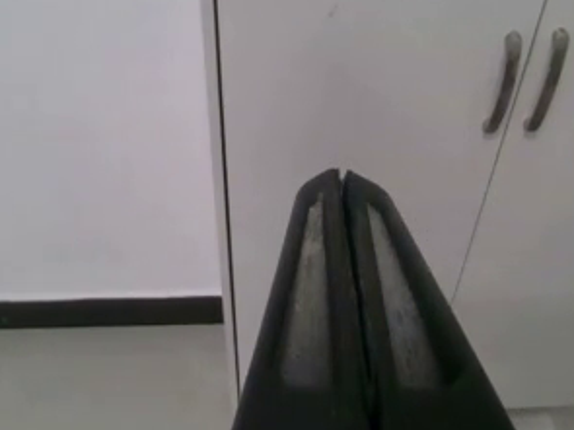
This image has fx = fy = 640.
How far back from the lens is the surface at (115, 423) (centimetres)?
It's roughly 102.6 cm from the lens.

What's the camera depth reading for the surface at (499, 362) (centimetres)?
The surface at (499, 362) sits about 82.5 cm away.

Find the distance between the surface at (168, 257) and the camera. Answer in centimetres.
The camera is 105.6 cm from the surface at (168, 257).

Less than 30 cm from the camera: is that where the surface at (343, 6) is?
Nope

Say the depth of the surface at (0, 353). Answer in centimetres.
Estimated at 110.8 cm.

